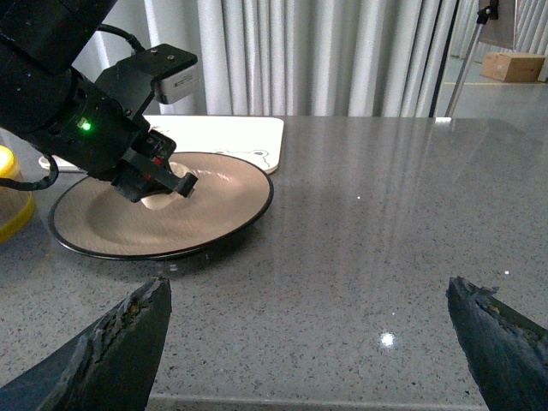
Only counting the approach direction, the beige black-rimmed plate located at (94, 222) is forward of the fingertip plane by 0.211 m.
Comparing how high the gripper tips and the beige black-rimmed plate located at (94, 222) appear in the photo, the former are lower.
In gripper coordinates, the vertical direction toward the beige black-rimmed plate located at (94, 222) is down.
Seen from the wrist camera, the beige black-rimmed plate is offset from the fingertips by 0.189 m to the left.
